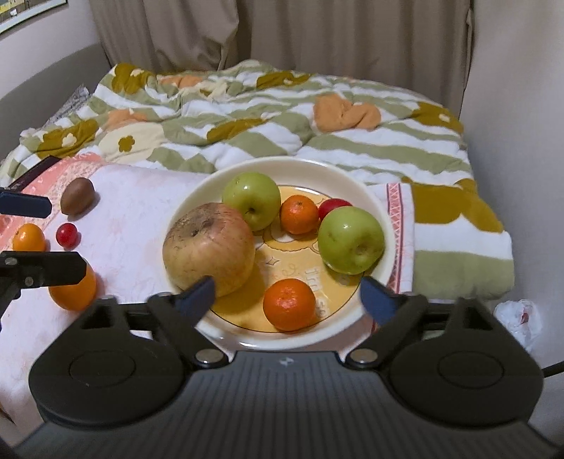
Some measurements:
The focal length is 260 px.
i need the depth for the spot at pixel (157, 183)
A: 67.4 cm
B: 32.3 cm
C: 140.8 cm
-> B
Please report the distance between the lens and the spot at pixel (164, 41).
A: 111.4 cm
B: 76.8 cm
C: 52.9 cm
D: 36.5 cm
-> A
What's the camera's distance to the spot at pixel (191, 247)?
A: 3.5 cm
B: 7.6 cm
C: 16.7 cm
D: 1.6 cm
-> C
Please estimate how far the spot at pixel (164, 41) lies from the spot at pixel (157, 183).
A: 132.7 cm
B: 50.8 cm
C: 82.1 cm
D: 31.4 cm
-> A
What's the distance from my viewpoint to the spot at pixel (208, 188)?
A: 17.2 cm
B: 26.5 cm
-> B
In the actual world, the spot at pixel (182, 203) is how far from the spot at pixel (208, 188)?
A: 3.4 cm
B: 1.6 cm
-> A
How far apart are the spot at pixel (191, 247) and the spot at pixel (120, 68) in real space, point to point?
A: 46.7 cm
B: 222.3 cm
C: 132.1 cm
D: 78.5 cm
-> C
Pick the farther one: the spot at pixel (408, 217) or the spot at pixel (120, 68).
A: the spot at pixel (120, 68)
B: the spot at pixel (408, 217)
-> A
